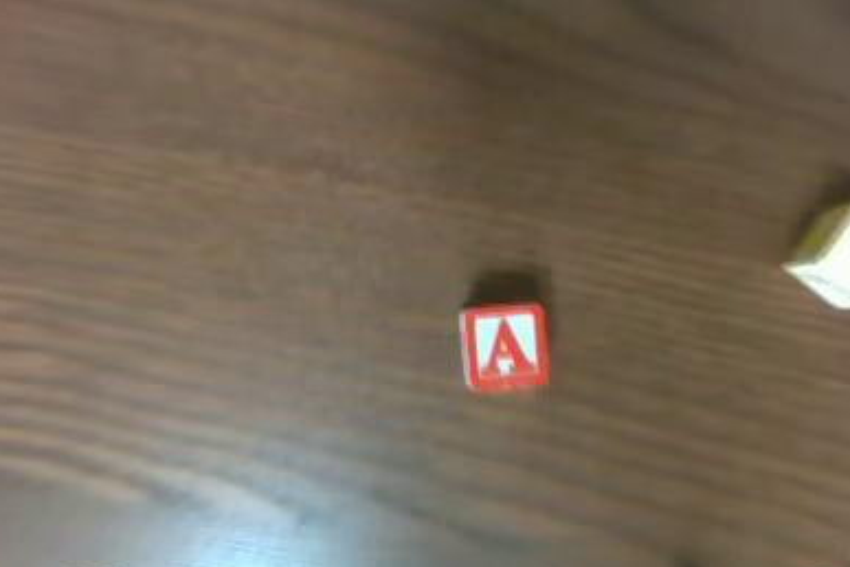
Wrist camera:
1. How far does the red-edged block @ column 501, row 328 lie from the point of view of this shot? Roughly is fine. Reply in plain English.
In this image, the depth of the red-edged block @ column 501, row 328 is roughly 26 centimetres.
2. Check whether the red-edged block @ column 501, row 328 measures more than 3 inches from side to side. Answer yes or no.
No.
